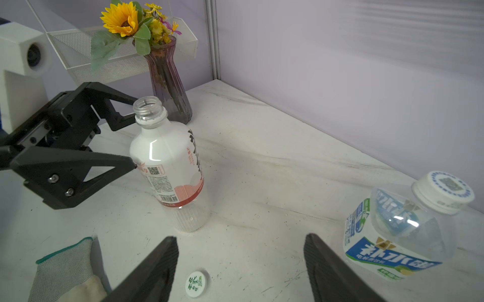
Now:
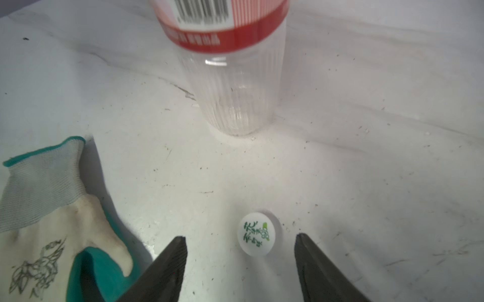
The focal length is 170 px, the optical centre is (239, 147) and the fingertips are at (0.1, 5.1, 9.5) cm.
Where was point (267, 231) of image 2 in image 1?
[201, 281]
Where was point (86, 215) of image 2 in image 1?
[93, 289]
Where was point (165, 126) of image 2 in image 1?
[147, 224]
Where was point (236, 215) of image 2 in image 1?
[185, 275]
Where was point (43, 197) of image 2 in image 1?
[62, 282]
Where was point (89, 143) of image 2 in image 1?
[94, 241]
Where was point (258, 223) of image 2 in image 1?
[196, 277]
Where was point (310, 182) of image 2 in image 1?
[227, 250]
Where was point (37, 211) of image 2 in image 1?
[57, 292]
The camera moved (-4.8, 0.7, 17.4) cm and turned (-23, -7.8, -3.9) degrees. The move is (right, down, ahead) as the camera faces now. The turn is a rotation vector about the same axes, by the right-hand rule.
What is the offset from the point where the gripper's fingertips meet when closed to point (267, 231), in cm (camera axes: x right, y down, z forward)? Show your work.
Same point in image 1: (201, 281)
Lens distortion: small
With the camera's turn undone = (201, 281) rotated by (23, 7.8, 3.9) degrees = (225, 190)
Disparity in x = 225 - 267 = -42 px
Pixels from centre = 225 - 239 = -14 px
Depth = (focal length * move right - pixels from centre * move ahead) / disparity = (170 * (-4.8) - (-14) * 17.4) / (-42) = (-816 - (-243.6)) / (-42) = -572.4 / (-42) = 13.6 cm
Right of the camera: about 2.2 cm
Down from the camera: about 6.3 cm
From the fingertips = (right, down, depth) - fingertips = (2.2, 6.3, 13.6) - (0.1, 5.1, 9.5) = (2.1, 1.2, 4.1) cm
Would closing now pinch that exact spot? no
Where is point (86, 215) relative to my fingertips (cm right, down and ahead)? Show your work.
Same point in image 1: (93, 289)
Lens distortion: small
With the camera's turn undone = (93, 289) rotated by (23, 7.8, 3.9) degrees = (146, 185)
Disparity in x = 146 - 86 = 60 px
Pixels from centre = 146 - 239 = -93 px
Depth = (focal length * move right - pixels from centre * move ahead) / disparity = (170 * (-4.8) - (-93) * 17.4) / 60 = (-816 - (-1618.2)) / 60 = 802.2 / 60 = 13.4 cm
Right of the camera: about -12.1 cm
Down from the camera: about 5.0 cm
From the fingertips = (right, down, depth) - fingertips = (-12.1, 5.0, 13.4) - (0.1, 5.1, 9.5) = (-12.2, -0.1, 3.9) cm
Would closing now pinch that exact spot? no
